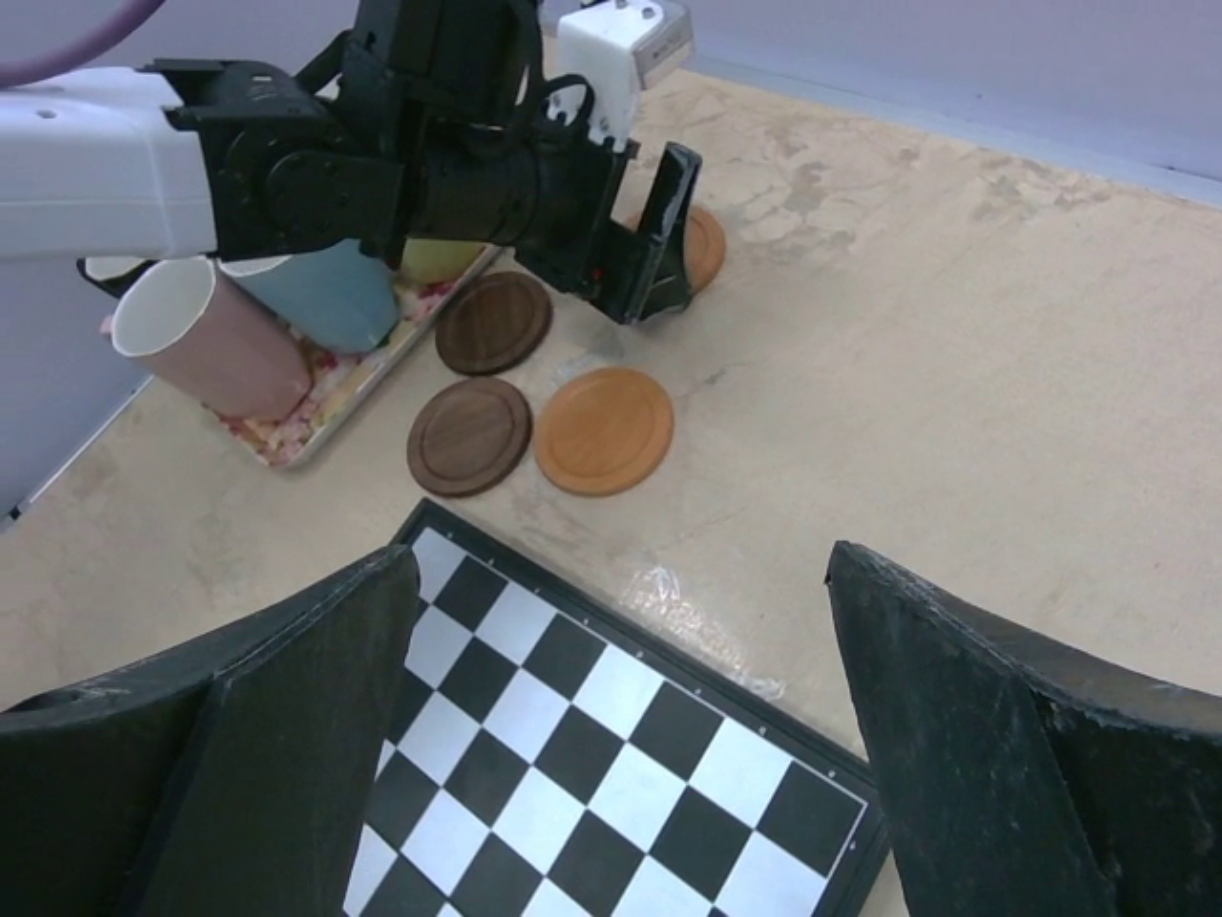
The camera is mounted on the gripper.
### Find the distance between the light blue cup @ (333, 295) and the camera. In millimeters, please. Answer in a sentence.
From the lens, the light blue cup @ (333, 295) is about 503mm away.

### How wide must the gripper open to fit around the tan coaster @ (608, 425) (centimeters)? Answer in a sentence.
The tan coaster @ (608, 425) is roughly 9cm across.

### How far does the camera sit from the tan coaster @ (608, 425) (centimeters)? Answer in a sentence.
The estimated depth of the tan coaster @ (608, 425) from the camera is 47cm.

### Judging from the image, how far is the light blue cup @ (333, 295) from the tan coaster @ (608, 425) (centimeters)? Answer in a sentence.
Measured point to point, the light blue cup @ (333, 295) and the tan coaster @ (608, 425) are 21cm apart.

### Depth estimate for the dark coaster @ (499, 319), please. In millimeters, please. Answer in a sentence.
The depth of the dark coaster @ (499, 319) is 540mm.

